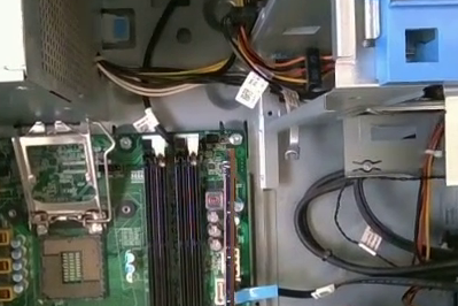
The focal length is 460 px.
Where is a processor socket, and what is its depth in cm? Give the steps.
Position in the image: (74, 265)
Opposite edges: (41, 268), (102, 268)
Span in pixels = 102 - 41 = 61 px
Real span ≈ 3.9 cm
Depth = focal length · real span / span in pixels = 460 · 3.9 / 61 = 29.4 cm
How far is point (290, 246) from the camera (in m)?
0.316
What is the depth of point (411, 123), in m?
0.256
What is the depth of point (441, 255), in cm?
27.7
